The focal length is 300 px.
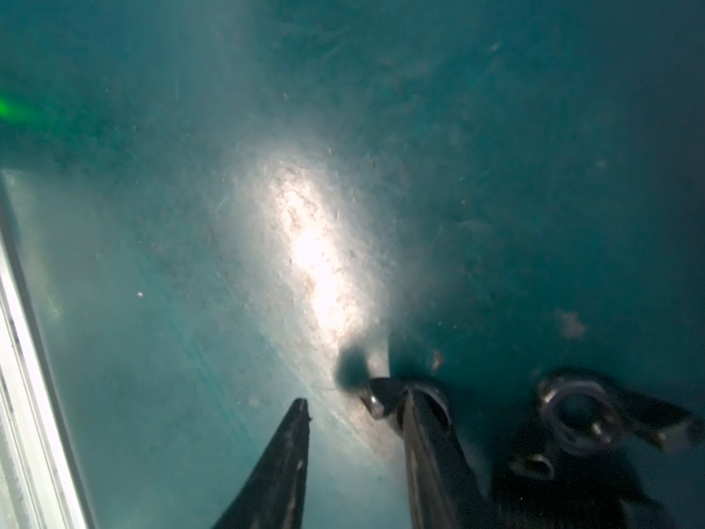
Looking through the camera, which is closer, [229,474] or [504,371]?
[504,371]

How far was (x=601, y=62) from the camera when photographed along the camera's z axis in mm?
76

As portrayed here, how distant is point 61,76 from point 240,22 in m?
0.110

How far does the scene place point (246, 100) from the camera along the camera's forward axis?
0.111 meters

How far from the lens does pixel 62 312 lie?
0.528ft

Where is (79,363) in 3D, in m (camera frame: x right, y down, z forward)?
(-0.149, 0.050, 0.160)

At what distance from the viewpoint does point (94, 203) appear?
0.144m

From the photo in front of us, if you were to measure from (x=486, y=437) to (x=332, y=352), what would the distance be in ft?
0.180

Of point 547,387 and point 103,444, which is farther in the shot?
point 103,444

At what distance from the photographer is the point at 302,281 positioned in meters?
0.110

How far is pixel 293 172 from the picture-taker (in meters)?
0.107

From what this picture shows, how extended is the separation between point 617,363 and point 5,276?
0.963ft

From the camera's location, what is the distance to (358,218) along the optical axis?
101 mm

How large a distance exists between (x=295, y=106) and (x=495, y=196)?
73 mm

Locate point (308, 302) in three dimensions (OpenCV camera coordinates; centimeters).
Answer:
(-1.7, 1.3, 11.0)

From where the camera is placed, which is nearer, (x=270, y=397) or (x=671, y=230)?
(x=671, y=230)

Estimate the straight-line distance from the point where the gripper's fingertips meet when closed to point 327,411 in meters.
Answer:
0.021

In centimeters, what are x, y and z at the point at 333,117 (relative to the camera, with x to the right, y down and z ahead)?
(-0.7, -4.7, 10.0)

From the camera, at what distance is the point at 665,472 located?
0.265 ft

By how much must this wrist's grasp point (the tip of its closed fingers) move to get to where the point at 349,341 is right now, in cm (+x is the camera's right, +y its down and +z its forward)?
(-0.5, -2.3, 1.1)

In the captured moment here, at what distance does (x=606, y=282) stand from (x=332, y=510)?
0.117m

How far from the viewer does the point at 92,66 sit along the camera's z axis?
136 millimetres

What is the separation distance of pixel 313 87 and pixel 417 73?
36 millimetres

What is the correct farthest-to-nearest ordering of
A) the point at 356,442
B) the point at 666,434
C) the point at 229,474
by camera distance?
1. the point at 229,474
2. the point at 356,442
3. the point at 666,434

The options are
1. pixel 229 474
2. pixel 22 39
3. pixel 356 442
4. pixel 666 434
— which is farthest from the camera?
pixel 22 39

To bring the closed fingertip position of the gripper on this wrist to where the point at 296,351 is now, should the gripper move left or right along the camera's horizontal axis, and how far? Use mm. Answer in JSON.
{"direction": "left", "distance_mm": 25}

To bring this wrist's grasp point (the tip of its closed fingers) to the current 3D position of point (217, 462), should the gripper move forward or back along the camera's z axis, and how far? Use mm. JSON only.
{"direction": "forward", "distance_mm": 37}
